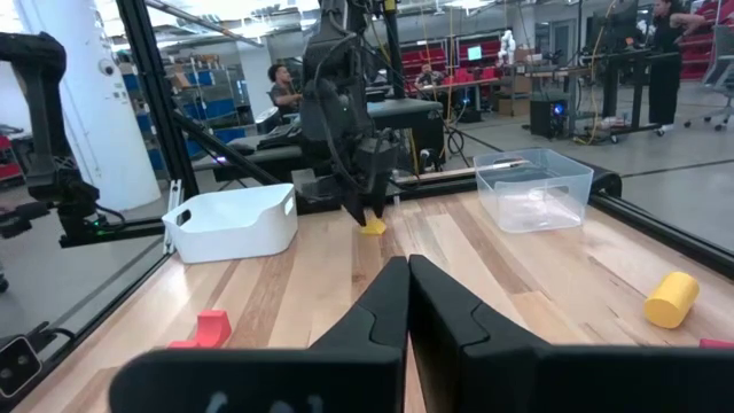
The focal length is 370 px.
Operator: tool tip to the yellow cylinder block seen at (669,303), distance please
Use cm.
Robot: ~34.1cm
